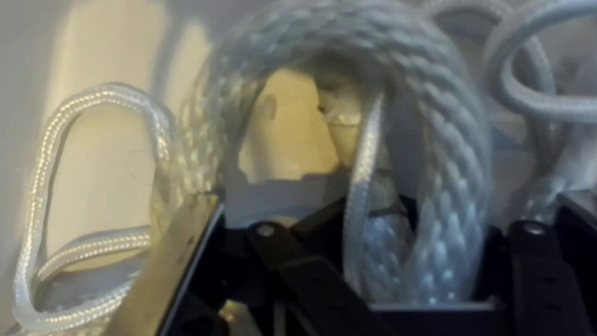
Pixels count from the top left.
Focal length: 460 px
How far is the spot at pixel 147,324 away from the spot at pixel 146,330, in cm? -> 0.2 cm.
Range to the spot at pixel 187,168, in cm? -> 14.3 cm.
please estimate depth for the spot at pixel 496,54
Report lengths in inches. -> 5.1 in.
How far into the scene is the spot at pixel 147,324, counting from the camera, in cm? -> 9.0 cm.
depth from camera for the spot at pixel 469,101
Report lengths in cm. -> 12.7 cm.
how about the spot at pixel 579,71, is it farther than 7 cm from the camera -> Yes.
